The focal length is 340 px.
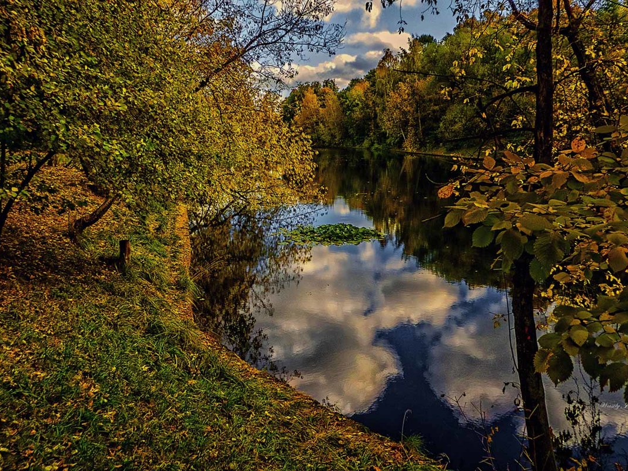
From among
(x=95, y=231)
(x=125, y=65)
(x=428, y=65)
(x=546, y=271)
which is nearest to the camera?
(x=546, y=271)

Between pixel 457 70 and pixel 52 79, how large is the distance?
735cm

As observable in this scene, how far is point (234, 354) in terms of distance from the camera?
8743mm

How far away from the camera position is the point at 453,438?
7.34 metres

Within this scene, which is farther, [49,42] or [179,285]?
[179,285]

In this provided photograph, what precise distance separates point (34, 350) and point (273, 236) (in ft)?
52.5

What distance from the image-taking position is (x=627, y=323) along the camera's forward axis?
172 centimetres

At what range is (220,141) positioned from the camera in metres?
10.6

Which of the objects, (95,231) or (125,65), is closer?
(125,65)

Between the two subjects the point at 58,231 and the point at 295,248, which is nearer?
the point at 58,231

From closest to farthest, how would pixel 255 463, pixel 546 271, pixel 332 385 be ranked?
pixel 546 271 < pixel 255 463 < pixel 332 385

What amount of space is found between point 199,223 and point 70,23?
15555 millimetres

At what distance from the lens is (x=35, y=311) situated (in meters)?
6.04

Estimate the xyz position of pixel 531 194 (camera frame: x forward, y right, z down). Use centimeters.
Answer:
(247, 158, -30)

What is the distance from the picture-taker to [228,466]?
4.75 meters

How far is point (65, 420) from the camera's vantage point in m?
4.47

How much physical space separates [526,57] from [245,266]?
42.3ft

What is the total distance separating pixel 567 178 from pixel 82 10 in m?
7.49

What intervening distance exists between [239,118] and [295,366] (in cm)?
986

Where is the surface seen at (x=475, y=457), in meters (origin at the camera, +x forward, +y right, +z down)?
(6.91, 3.28, 4.51)

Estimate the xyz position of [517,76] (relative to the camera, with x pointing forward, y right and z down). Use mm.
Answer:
(7442, 4460, -3485)

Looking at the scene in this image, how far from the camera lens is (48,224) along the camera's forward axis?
32.4 ft

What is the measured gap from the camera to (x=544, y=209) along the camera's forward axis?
215cm
